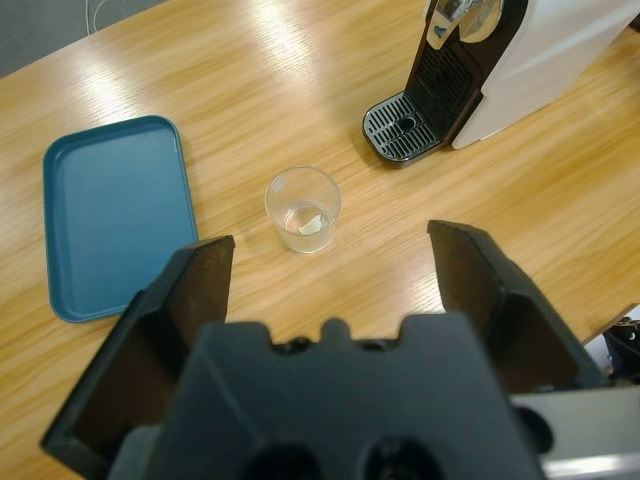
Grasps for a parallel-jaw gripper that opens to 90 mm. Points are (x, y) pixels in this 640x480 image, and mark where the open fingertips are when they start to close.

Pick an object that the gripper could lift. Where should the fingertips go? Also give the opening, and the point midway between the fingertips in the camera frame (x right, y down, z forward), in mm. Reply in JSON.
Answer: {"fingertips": [[260, 213], [347, 201]], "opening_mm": 90, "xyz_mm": [-23, -53, 305]}

